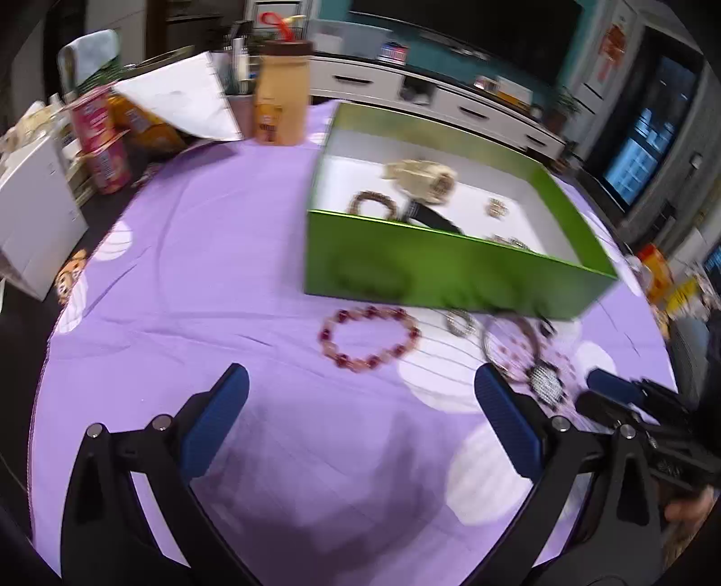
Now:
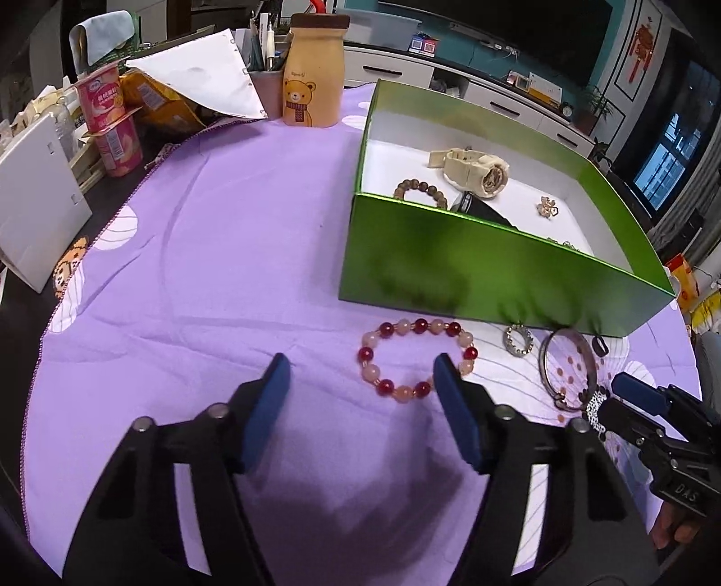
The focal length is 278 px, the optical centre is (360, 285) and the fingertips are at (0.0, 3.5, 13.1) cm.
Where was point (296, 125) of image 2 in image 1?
[267, 145]
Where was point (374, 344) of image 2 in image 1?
[333, 327]
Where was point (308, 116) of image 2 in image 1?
[278, 136]
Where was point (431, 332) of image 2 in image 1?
[381, 317]
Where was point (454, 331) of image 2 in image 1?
[401, 316]
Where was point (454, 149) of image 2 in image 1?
[407, 161]
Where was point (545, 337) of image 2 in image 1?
[487, 320]
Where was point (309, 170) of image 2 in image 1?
[279, 186]
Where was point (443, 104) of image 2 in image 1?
[399, 121]
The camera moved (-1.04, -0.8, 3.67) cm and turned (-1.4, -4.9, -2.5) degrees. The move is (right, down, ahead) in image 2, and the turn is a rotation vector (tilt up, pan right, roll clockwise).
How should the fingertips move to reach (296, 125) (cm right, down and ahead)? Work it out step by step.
In image 1: (267, 145)
Lens distortion: too large to triangulate
Estimated depth ~ 27.0 cm
Right of the camera ~ -7.2 cm
Down from the camera ~ -18.0 cm
From the fingertips = (right, down, depth) - fingertips = (-7.2, -18.0, 27.0) - (0.0, 3.5, 13.1) = (-7.2, -21.5, 13.9) cm
Would the fingertips close on that exact spot? no
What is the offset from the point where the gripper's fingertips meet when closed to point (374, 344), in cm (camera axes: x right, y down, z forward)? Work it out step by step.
In image 1: (333, 327)
Lens distortion: small
Corrected for the turn = (333, 327) rotated by (1.4, 4.9, 2.5) degrees = (355, 319)
Shift in y = 319 - 344 = -25 px
Pixels from centre = 319 - 285 = 34 px
Depth = (focal length * move down - pixels from centre * move ahead) / shift = (278 * (-0.8) - 34 * 3.67) / (-25) = (-222.4 - 124.78) / (-25) = -347.18 / (-25) = 13.9 cm
Right of the camera = (x - centre x) * depth / focal length = (374 - 360) * 13.9 / 278 = 0.7 cm
Down from the camera = (y - centre y) * depth / focal length = (344 - 285) * 13.9 / 278 = 3.0 cm
From the fingertips = (right, down, depth) - fingertips = (0.7, 3.0, 13.9) - (0.0, 3.5, 13.1) = (0.7, -0.5, 0.8) cm
Would the fingertips close on that exact spot? maybe
